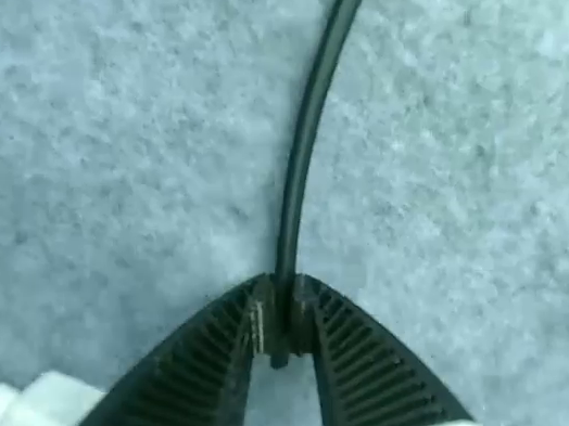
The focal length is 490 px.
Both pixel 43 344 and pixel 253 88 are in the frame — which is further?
pixel 43 344

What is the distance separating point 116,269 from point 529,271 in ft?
0.34

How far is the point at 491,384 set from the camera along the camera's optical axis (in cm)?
13.0

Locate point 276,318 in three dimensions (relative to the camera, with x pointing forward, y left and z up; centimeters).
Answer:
(11.7, 0.2, -2.5)

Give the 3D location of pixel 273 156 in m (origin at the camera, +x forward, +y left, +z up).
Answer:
(0.113, 0.003, 0.013)

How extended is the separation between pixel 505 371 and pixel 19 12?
14.4 cm

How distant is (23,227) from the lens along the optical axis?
122 millimetres

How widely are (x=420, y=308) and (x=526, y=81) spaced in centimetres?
6.0

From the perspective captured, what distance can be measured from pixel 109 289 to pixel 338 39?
3.22 inches

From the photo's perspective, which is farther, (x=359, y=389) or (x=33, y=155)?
(x=33, y=155)

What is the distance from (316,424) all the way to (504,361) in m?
0.05

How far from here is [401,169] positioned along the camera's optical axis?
11.2 centimetres

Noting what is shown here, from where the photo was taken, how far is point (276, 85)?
108 mm

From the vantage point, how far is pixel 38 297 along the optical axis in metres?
0.13

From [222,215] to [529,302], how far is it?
0.264 ft

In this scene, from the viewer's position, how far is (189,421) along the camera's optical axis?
0.08m

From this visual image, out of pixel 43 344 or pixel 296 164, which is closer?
pixel 296 164

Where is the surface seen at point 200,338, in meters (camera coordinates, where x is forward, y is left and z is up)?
(0.100, 0.017, -0.025)

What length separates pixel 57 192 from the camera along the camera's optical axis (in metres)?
0.12

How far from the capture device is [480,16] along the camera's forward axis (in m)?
0.10

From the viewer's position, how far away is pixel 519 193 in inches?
4.44
